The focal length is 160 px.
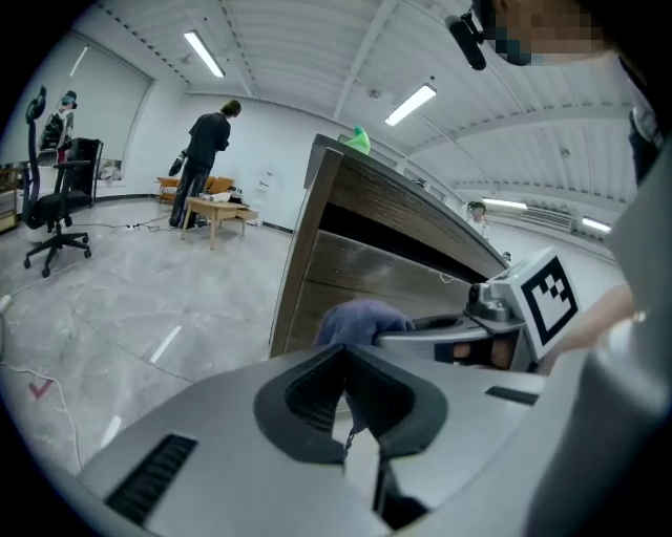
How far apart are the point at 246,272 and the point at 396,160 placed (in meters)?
4.09

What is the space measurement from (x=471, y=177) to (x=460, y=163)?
0.63 metres

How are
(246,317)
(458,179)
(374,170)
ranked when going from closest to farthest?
(374,170) < (246,317) < (458,179)

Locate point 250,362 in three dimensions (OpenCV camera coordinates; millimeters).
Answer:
(-386, 413, 588)

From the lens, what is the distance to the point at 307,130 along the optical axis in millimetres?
2753

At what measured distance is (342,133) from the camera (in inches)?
116.56

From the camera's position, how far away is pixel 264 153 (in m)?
2.71

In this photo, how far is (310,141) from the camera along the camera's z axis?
9.392ft

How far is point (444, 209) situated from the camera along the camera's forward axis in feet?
0.65

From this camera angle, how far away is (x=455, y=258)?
0.776ft

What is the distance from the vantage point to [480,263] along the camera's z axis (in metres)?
0.27

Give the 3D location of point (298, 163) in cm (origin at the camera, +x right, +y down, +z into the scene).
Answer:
(-84.5, -226.3, 298.0)

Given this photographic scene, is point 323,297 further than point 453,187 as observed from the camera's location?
No

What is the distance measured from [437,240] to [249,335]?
884mm

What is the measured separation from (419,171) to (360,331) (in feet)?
15.72

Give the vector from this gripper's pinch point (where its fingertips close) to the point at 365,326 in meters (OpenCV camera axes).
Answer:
(0.016, -0.003, 0.022)

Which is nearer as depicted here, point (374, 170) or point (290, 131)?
point (374, 170)

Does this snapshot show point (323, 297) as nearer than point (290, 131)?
Yes

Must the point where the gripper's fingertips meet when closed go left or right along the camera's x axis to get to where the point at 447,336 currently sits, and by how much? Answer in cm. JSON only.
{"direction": "right", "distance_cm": 7.8}

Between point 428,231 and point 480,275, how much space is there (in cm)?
22.6

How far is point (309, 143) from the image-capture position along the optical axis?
2.87 meters

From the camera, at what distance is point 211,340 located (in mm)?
593

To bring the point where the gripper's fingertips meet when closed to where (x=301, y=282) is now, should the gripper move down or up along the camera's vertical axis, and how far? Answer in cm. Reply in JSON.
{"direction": "up", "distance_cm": 3.7}

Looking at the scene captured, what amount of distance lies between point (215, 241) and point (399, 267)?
2145 millimetres

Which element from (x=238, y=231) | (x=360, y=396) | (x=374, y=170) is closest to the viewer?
(x=360, y=396)

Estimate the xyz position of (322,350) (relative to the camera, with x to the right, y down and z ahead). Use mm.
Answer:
(-10, 53, 95)

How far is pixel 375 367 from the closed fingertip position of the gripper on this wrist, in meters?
0.04
